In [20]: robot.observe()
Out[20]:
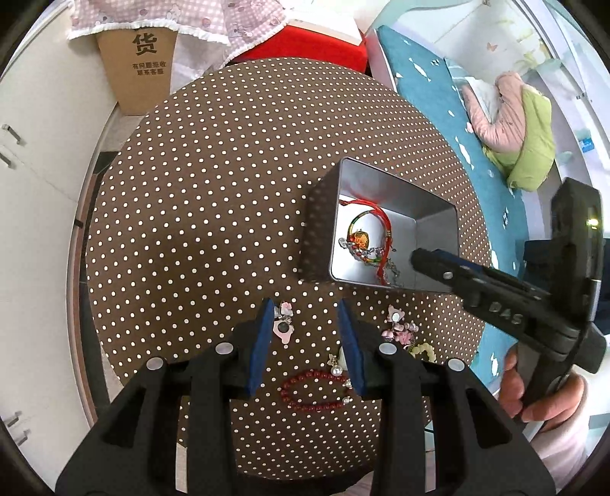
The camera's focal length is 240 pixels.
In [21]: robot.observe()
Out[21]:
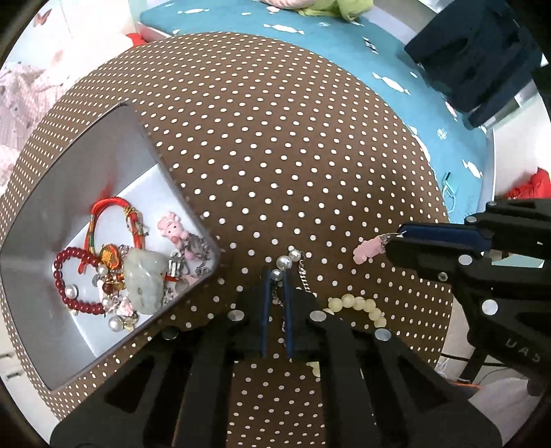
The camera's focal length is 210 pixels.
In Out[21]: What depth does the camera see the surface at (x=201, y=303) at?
Approximately 0.115 m.
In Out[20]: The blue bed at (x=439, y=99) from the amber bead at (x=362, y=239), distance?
I get 1.109 m.
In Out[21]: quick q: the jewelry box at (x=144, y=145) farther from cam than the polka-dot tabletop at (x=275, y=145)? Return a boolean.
false
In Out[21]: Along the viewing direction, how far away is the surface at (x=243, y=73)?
About 0.156 m from the camera.
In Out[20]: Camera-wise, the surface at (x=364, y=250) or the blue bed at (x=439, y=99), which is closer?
That would be the surface at (x=364, y=250).
